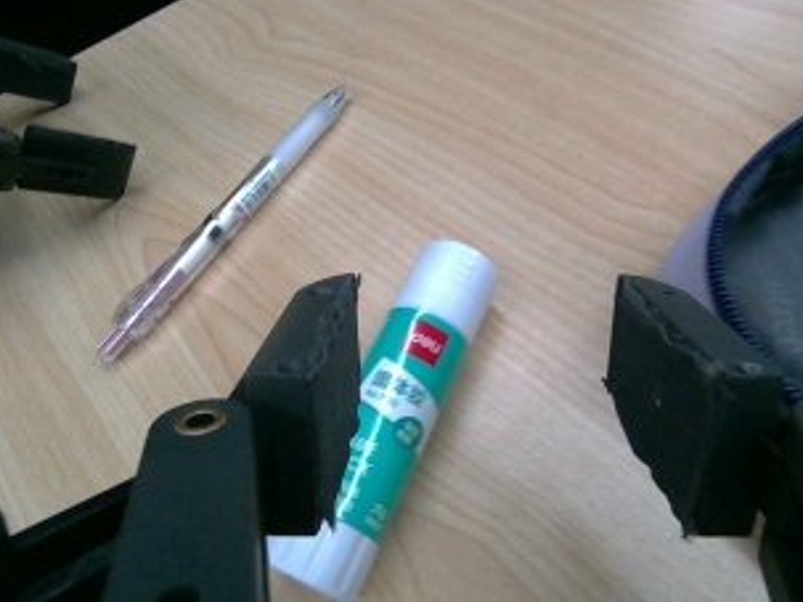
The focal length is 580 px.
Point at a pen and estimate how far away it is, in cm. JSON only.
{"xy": [149, 301], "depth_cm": 19.3}
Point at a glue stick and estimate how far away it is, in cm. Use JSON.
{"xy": [433, 319], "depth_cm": 15.5}
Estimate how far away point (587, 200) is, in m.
0.205
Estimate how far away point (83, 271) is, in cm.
22.0
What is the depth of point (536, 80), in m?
0.250
